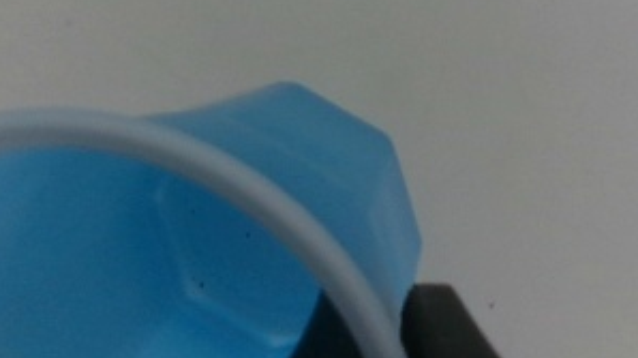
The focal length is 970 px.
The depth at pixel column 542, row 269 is 25.1 centimetres.
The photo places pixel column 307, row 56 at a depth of 24.9 centimetres.
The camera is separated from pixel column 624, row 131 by 24.5 centimetres.
